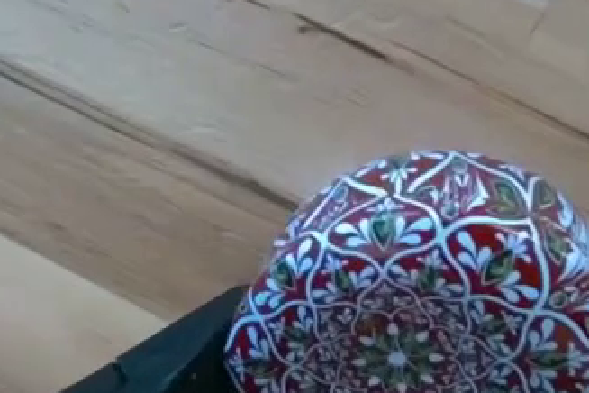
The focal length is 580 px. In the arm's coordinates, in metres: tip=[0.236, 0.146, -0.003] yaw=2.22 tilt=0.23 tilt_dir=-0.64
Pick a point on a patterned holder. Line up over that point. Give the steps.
Patterned holder: pixel (445, 341)
Spot straight below the gripper: (439, 309)
Error right in the picture: about 0.004 m
Error up in the picture: about 0.014 m, after correcting for the viewing angle (in raw pixels, the point is below the landing spot)
Picture right, in the arm's axes = (cos(yaw), sin(yaw)) = (cos(2.22), sin(2.22)) = (-0.605, 0.797)
Picture up, in the arm's axes = (-sin(yaw), cos(yaw)) = (-0.797, -0.605)
Move = error right * picture right + error up * picture up = 0.004 * (-0.605, 0.797) + 0.014 * (-0.797, -0.605) = (-0.014, -0.005) m
New position = tip + move = (0.236, 0.146) + (-0.014, -0.005) = (0.222, 0.141) m
Length of the move = sqrt((-0.014)^2 + (-0.005)^2) = 0.015 m
Lined up before moving (within 0.02 m)? 0.015 < 0.02, so yes
